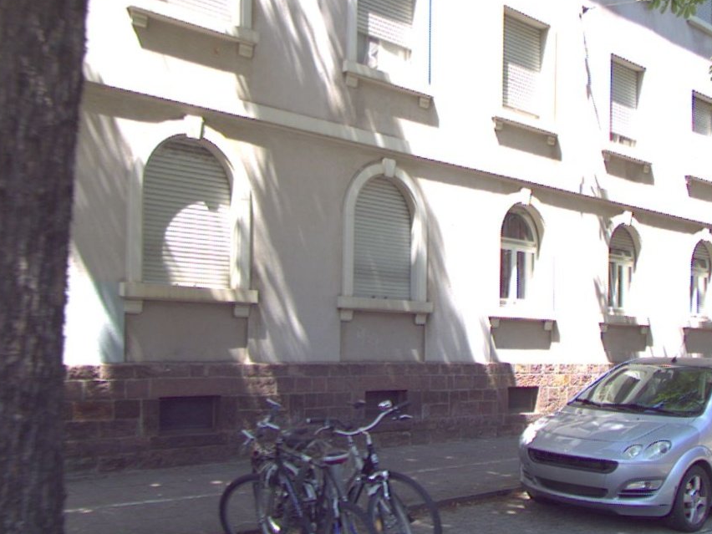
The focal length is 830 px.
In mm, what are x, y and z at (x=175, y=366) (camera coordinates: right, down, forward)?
(-2022, 1074, 9194)

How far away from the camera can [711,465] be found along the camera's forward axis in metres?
7.24

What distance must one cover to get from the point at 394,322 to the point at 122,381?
417 centimetres

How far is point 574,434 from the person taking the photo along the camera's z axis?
7355 mm

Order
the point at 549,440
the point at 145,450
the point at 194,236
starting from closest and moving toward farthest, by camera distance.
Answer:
the point at 549,440 < the point at 145,450 < the point at 194,236

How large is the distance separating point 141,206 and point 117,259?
689 millimetres

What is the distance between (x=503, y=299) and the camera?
13352mm

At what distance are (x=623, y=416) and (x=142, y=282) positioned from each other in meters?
5.10

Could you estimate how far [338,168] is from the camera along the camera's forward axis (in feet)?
36.0

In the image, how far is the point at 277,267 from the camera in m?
10.3

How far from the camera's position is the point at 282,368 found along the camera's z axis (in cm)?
1017

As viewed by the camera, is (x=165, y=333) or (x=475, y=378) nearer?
(x=165, y=333)

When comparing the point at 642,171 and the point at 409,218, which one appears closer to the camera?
the point at 409,218

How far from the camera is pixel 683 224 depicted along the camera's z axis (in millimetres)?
16960

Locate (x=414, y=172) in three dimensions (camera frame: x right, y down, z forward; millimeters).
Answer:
(823, -1270, 11953)

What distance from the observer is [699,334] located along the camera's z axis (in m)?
17.3

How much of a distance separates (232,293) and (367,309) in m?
2.23

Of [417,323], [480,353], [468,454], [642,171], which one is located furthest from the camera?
[642,171]

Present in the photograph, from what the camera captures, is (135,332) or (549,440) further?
(135,332)

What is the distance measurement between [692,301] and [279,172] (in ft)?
35.9

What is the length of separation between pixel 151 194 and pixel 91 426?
258 centimetres

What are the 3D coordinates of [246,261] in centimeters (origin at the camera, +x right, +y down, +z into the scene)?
(-131, -5, 994)

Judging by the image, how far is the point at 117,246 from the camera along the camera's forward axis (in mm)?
8903
